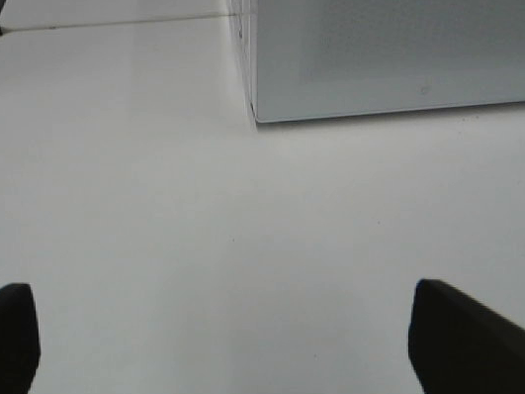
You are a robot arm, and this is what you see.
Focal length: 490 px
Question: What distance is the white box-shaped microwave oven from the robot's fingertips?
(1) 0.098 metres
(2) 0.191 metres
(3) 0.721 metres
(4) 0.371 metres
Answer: (4)

